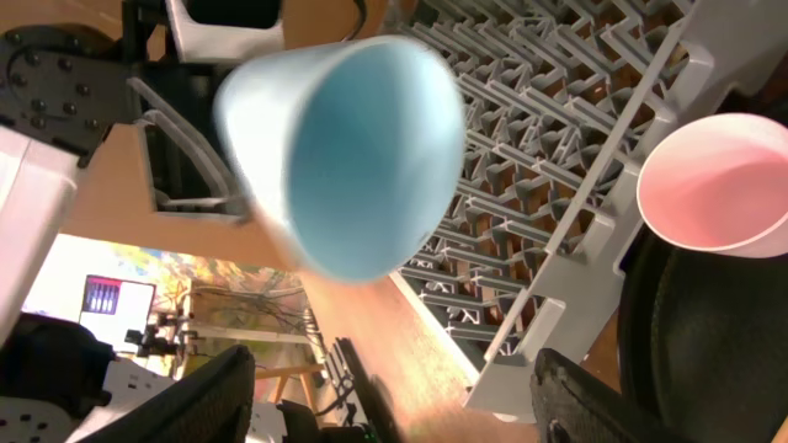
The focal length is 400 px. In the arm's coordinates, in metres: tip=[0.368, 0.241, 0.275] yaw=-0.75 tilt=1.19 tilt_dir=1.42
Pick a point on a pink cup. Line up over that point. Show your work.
Pink cup: pixel (712, 182)
Where the gripper would land: (767, 395)
Error right in the image ≈ 0.026 m, ignoring height (the point only appears left of the landing spot because of the viewpoint)
Error up in the image ≈ 0.116 m
Image right, in the arm's axes = (cos(yaw), sin(yaw)) = (cos(-0.75), sin(-0.75)) = (0.732, -0.682)
Image up, in the arm's axes = (-sin(yaw), cos(yaw)) = (0.682, 0.732)
Move = error right × image right + error up × image up = 0.026 × (0.732, -0.682) + 0.116 × (0.682, 0.732) = (0.098, 0.067) m
Target = tip + move = (0.368, 0.241) + (0.098, 0.067) = (0.466, 0.308) m
Length of the move = √(0.098² + 0.067²) = 0.119 m
Lined up to begin with (within 0.02 m)? 0.119 ≥ 0.02, so no
